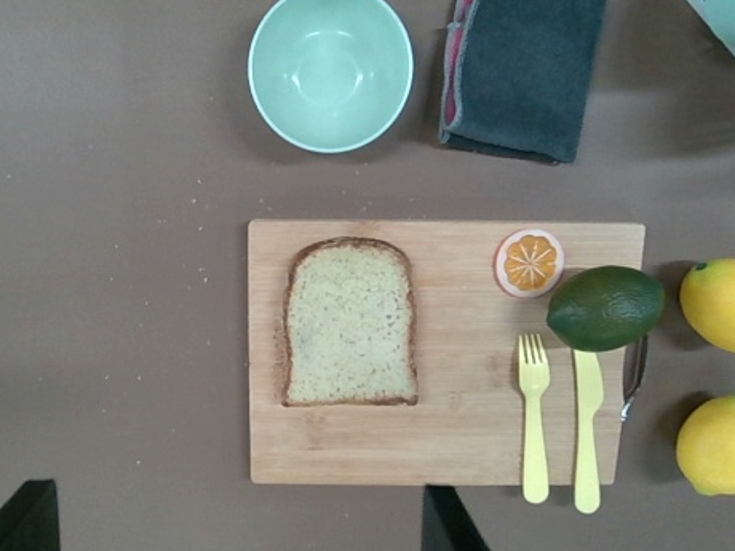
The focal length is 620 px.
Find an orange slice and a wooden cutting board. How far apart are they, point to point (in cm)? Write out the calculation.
Orange slice: at (529, 256), depth ≈ 51.1 cm
Wooden cutting board: at (462, 435), depth ≈ 54.8 cm
Offset across the image ≈ 16.4 cm
Depth offset = 54.8 − 51.1 = 3.7 cm
Total distance = √(offset across the image² + depth offset²) = √(16.4² + 3.7²) = 16.8 cm
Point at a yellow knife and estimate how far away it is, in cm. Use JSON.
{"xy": [587, 363], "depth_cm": 53.0}
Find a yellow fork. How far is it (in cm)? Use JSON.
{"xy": [532, 366], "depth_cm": 52.2}
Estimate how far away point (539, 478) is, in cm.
54.7
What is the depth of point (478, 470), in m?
0.554
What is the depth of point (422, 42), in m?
0.497
